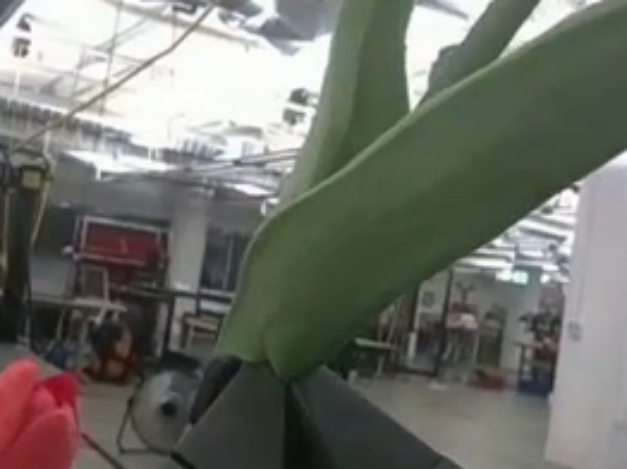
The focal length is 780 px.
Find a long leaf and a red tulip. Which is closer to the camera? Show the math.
Long leaf: at (520, 130), depth ≈ 9.9 cm
Red tulip: at (20, 431), depth ≈ 22.6 cm
Compare the depths: 9.9 < 22.6
Closer: long leaf
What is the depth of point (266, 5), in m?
4.316
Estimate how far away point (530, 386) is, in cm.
540.5
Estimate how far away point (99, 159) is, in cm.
515.6
